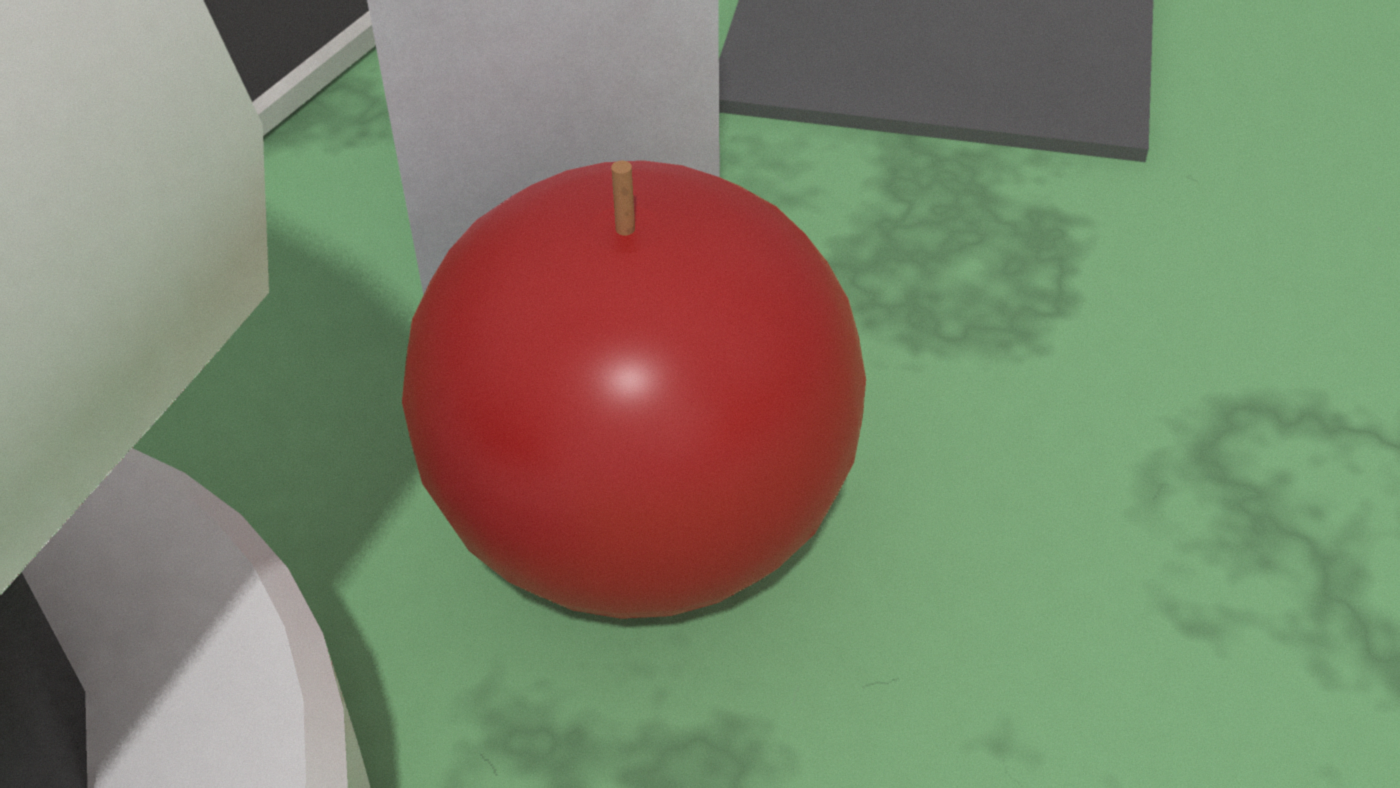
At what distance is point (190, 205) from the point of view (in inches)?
5.43

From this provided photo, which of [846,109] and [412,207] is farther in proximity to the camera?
[846,109]

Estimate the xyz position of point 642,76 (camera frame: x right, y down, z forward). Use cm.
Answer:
(-0.9, -4.8, 24.8)

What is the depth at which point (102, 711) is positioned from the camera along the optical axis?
189mm

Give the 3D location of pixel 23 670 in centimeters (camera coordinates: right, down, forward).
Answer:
(-6.9, 2.8, 16.6)

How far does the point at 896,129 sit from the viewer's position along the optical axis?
31.6 cm

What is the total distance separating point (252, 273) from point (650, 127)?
109 millimetres

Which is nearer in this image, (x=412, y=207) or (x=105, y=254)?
(x=105, y=254)

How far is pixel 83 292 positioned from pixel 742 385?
0.300 feet

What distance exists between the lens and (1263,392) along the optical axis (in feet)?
0.881

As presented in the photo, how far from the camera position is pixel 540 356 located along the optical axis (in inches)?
7.89

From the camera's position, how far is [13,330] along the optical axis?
4.84 inches

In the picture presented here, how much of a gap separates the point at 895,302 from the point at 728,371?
9.0 cm

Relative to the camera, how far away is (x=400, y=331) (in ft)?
0.922

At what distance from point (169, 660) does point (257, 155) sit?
76 millimetres

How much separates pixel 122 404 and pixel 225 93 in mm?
29

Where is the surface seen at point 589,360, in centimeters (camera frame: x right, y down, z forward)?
(-1.4, -0.4, 19.9)

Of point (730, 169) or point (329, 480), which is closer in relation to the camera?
point (329, 480)

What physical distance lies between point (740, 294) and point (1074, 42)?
156 mm

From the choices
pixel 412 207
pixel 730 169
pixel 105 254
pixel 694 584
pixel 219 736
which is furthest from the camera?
pixel 730 169

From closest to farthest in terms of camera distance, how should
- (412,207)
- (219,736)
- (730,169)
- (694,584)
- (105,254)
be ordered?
1. (105,254)
2. (219,736)
3. (694,584)
4. (412,207)
5. (730,169)

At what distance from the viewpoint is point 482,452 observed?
20.5 cm

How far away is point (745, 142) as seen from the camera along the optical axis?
315 mm
